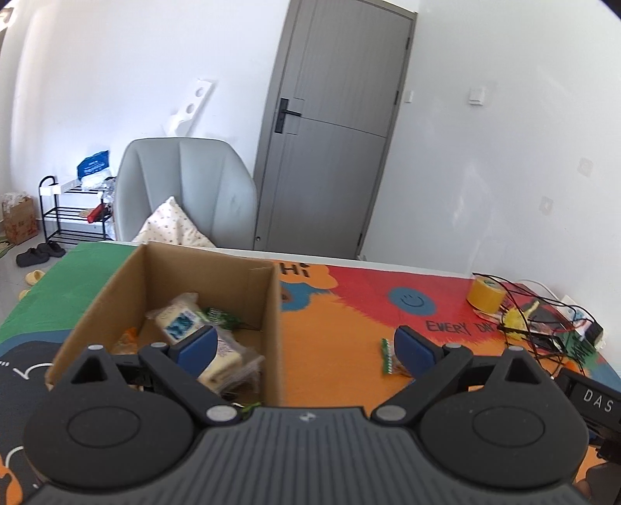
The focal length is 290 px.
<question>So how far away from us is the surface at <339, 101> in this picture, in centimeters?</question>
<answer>I'd estimate 164.9 centimeters.</answer>
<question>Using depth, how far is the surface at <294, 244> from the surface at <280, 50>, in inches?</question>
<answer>They're about 53.1 inches apart.</answer>
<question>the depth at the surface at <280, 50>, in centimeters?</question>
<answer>About 143.9 centimeters from the camera.</answer>
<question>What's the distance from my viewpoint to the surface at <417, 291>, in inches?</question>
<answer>20.7 inches or so.</answer>
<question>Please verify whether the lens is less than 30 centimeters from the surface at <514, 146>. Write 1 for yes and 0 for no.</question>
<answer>0</answer>
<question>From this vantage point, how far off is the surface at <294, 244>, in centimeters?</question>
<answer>Depth: 208.2 centimeters.</answer>
